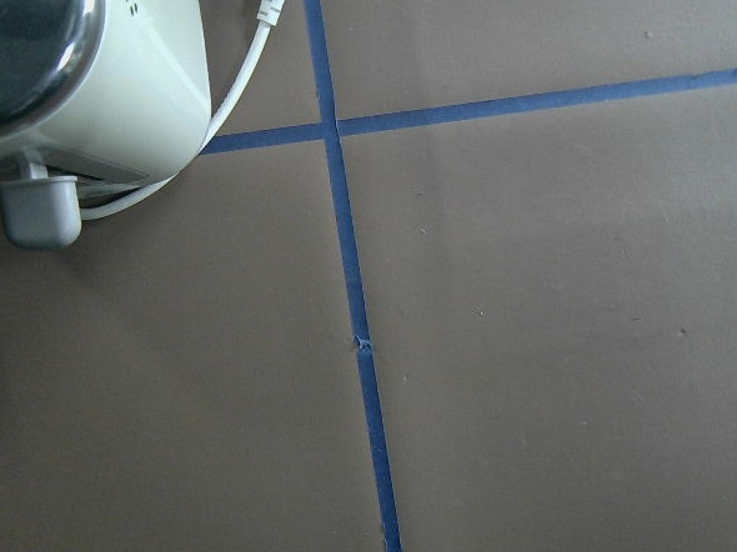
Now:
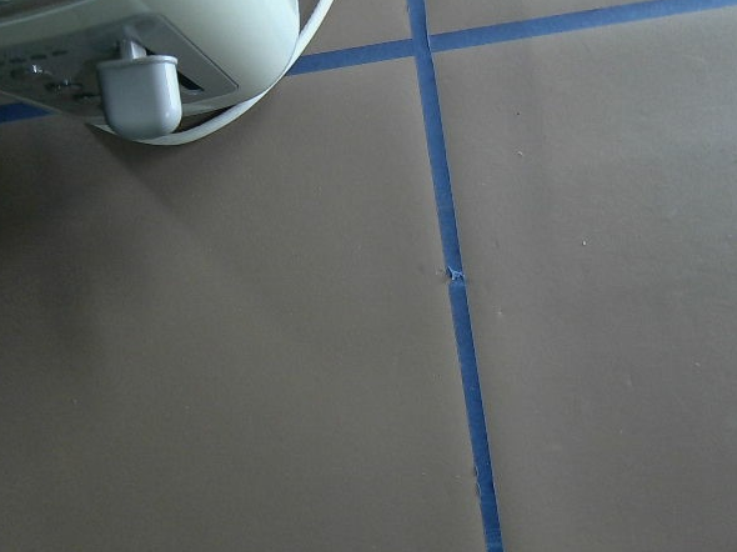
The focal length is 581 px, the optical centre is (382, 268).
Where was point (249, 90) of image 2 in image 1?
[159, 176]
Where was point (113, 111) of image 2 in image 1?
[10, 228]
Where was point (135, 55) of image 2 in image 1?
[34, 176]
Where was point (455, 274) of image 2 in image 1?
[362, 342]
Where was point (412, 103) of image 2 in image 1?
[322, 182]
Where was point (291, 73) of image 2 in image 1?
[205, 152]
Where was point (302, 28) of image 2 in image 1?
[213, 116]
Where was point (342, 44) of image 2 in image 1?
[255, 126]
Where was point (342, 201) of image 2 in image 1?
[255, 274]
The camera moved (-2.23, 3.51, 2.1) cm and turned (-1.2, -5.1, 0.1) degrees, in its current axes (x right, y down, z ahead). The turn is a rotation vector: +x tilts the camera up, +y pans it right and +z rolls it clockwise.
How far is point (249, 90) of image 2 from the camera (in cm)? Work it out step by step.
In image 1: (159, 176)
Lens distortion: small
With the camera's turn undone = (159, 176) rotated by (1.2, 5.1, -0.1) degrees = (216, 167)
Disparity in y = 167 − 90 = 77 px
Pixels from centre = 167 − 268 = -101 px
Depth = (focal length × move down − pixels from centre × move ahead) ÷ disparity = (581 × 3.51 − (-101) × 2.1) ÷ 77 = (2039.31 − (-212.1)) ÷ 77 = 2251.41 ÷ 77 = 29.2 cm
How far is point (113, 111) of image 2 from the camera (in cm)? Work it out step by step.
In image 1: (10, 228)
Lens distortion: small
With the camera's turn undone = (10, 228) rotated by (1.2, 5.1, -0.1) degrees = (79, 219)
Disparity in y = 219 − 111 = 108 px
Pixels from centre = 219 − 268 = -49 px
Depth = (focal length × move down − pixels from centre × move ahead) ÷ disparity = (581 × 3.51 − (-49) × 2.1) ÷ 108 = (2039.31 − (-102.9)) ÷ 108 = 2142.21 ÷ 108 = 19.8 cm
